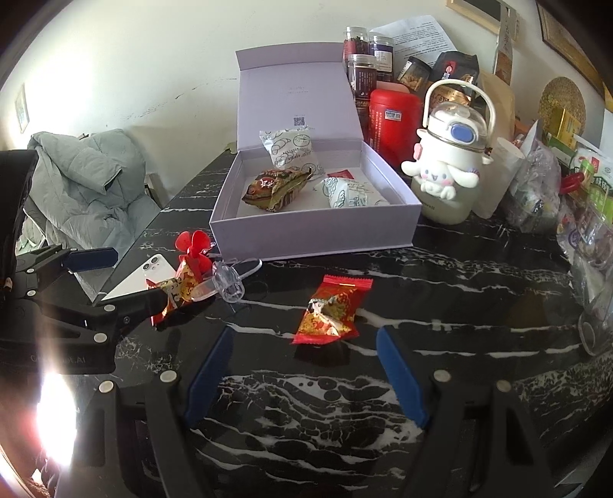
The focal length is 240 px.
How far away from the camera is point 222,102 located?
1.820 ft

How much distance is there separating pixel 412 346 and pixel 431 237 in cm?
15.9

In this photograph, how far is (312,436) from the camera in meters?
0.137

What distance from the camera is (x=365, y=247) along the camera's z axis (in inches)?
10.21

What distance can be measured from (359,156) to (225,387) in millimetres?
411

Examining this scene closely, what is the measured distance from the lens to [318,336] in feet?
0.573

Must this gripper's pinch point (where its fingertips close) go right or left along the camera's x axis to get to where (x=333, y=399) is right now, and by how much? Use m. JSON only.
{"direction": "right", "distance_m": 0.021}

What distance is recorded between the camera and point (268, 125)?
14.41 inches

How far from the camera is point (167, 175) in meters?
0.773

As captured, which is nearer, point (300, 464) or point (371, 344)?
point (300, 464)

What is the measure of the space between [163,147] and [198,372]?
0.913 m

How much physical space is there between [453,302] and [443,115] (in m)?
0.213

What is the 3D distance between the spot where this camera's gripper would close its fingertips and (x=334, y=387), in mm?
71

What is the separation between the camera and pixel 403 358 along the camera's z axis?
0.273 feet

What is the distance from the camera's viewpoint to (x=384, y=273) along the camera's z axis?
238 millimetres

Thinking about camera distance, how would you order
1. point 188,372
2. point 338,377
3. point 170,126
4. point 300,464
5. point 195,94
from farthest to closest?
1. point 170,126
2. point 195,94
3. point 338,377
4. point 300,464
5. point 188,372

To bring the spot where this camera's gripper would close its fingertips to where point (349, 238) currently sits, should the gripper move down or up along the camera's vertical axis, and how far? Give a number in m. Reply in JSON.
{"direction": "up", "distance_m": 0.065}

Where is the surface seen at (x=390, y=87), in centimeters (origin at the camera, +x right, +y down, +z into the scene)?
(18.4, -38.1, 37.2)

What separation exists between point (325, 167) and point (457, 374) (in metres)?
0.382

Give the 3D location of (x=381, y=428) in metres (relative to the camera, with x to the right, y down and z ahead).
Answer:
(0.057, 0.120, 0.136)

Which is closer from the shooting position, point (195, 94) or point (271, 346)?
point (271, 346)

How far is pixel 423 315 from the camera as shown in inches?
7.86

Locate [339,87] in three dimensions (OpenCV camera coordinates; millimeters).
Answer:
(70, -356, 368)

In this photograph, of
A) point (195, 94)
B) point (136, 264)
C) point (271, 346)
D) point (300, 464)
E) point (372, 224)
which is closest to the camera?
point (300, 464)

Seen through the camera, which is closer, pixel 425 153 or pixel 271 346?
pixel 271 346

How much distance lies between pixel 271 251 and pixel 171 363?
0.155 metres

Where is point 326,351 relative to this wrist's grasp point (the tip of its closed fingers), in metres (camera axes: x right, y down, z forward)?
(0.017, 0.035, 0.056)
